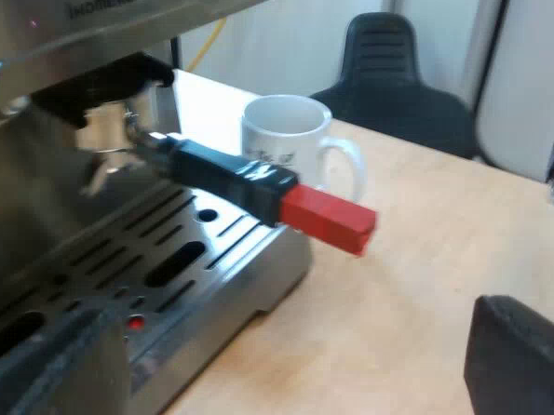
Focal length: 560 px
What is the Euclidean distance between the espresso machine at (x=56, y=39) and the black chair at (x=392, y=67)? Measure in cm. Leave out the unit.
105.5
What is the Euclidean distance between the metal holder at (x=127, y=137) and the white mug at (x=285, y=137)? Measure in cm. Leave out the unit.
17.9
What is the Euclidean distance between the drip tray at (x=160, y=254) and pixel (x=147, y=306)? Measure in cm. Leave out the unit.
5.2
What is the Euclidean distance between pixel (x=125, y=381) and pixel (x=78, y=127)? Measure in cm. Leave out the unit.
20.6
